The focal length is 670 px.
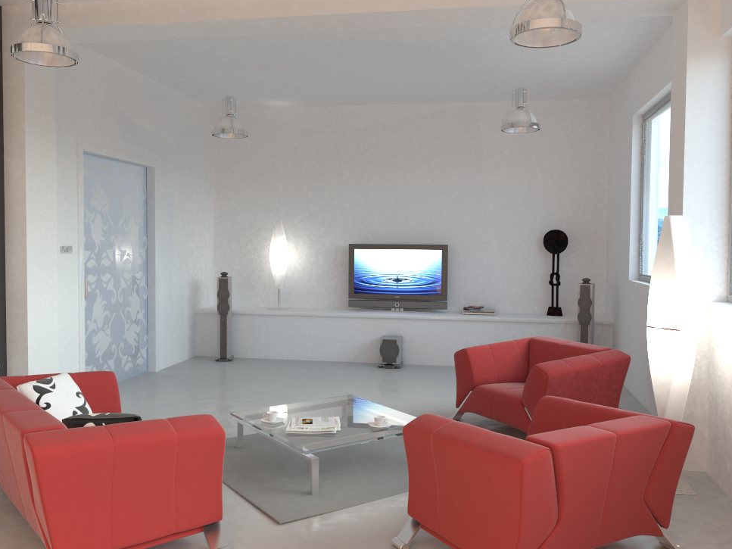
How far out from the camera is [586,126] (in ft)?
29.0

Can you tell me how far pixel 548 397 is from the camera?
13.1 feet

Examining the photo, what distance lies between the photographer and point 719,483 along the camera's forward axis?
174 inches

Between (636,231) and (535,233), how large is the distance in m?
1.80

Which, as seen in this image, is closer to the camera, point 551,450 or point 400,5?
point 551,450

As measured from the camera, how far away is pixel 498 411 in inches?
211

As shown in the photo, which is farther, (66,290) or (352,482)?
(66,290)

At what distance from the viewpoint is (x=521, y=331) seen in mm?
8518

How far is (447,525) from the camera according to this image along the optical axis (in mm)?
3286

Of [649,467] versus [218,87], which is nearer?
[649,467]

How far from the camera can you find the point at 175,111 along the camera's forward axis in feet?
28.1

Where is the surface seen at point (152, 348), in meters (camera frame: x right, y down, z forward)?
(-2.58, 0.90, 8.16)

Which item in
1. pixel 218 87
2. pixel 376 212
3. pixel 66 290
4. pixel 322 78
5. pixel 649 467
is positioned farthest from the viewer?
pixel 376 212

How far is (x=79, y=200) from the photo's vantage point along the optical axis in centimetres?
659

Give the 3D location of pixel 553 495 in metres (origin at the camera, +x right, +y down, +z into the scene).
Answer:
(0.82, 0.96, 2.92)

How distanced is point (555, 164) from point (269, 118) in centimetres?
404

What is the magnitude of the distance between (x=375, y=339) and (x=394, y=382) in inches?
51.1

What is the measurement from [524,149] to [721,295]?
4.73 meters

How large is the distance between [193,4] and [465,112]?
4726mm

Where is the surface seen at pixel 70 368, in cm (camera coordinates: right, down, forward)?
(-286, 91, 654)

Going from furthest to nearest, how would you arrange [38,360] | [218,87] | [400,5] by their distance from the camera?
[218,87]
[38,360]
[400,5]

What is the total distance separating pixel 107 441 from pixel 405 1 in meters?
3.65

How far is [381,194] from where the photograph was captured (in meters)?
9.37
